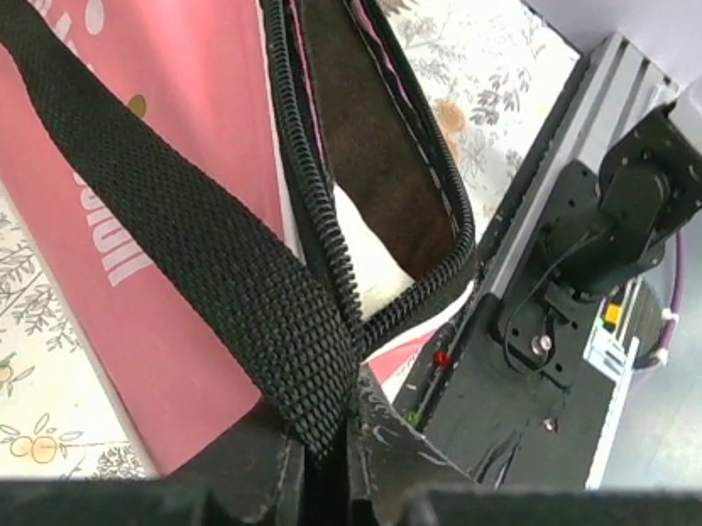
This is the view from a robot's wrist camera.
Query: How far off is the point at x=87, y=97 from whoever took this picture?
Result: 0.140 m.
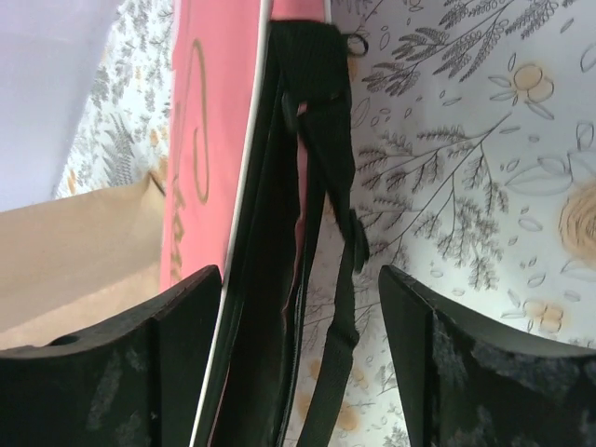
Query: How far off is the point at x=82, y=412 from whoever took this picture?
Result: 0.061 m.
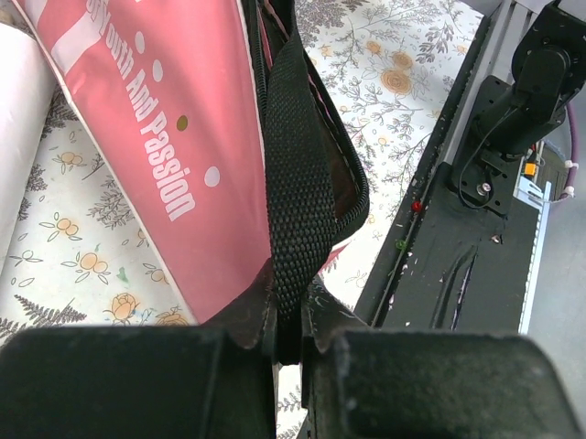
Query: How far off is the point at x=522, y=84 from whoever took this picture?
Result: 0.325 m.
